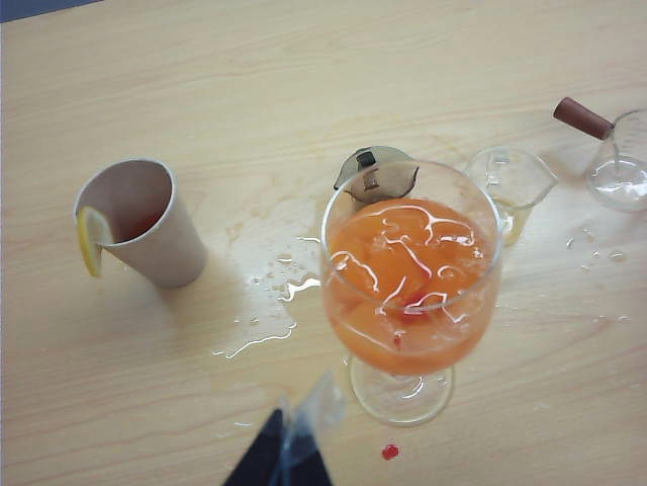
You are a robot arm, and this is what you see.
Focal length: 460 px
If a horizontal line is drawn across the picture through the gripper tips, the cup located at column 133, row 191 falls above it.
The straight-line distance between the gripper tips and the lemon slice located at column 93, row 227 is 0.26 m.
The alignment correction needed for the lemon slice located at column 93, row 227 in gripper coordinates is 0.15 m left and 0.06 m down.
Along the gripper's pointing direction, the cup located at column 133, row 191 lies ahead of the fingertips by 0.27 m.
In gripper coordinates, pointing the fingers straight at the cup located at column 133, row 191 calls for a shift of 0.15 m left and 0.06 m down.
